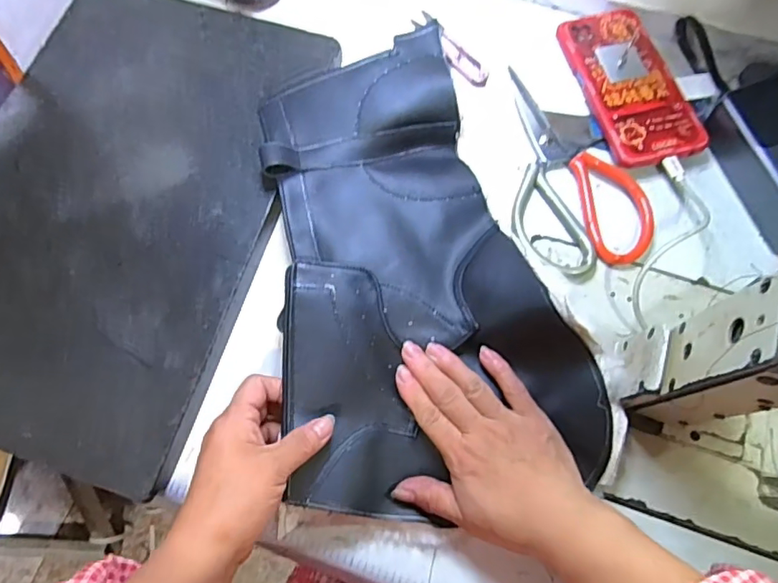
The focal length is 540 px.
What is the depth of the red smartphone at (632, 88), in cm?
47.3
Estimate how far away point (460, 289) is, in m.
0.38
